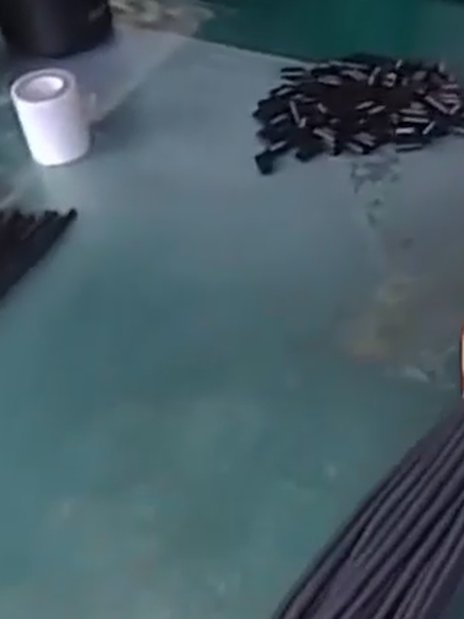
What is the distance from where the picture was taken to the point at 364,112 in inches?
25.64

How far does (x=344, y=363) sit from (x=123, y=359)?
0.13 m

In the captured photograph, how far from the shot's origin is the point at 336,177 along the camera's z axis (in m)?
0.63

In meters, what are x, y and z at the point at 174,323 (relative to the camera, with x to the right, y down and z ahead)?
(-0.033, 0.008, 0.545)

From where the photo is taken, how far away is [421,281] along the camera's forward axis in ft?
1.78

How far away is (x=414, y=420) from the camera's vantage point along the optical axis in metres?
0.47

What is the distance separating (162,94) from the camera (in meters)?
0.74

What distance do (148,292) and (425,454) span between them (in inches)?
9.54

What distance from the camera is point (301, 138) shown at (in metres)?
0.65

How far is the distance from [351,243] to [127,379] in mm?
169

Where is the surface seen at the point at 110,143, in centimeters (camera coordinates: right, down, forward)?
(-8.9, -12.3, 69.3)

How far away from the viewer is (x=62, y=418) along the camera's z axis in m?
0.50

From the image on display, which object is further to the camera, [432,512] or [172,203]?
[172,203]

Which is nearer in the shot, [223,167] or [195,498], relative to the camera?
[195,498]

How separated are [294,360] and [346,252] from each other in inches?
3.80

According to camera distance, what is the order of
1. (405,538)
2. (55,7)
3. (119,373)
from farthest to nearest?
(55,7) > (119,373) > (405,538)

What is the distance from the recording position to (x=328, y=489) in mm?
439

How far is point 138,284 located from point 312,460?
0.18 metres

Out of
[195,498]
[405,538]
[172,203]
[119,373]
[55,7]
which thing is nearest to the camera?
[405,538]

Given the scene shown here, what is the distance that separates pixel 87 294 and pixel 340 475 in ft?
0.69

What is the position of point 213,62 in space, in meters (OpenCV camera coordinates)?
(-0.015, -0.206, 0.767)

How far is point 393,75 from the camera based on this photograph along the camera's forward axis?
68.0 cm

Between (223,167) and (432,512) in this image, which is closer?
(432,512)
